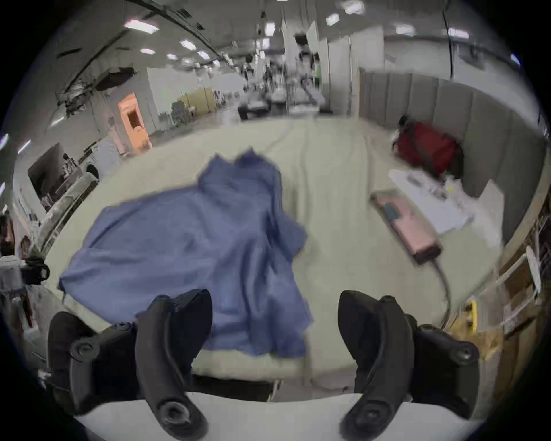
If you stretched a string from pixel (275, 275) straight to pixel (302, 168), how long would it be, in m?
It's about 0.295 m.

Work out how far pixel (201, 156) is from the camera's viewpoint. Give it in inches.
Close to 21.5 in.

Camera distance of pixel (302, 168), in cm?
Its depth is about 40.0 cm.

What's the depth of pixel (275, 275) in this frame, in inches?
7.8 in.

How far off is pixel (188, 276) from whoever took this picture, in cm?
Pixel (188, 276) sits about 20.5 cm away.

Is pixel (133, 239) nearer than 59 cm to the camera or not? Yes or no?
yes

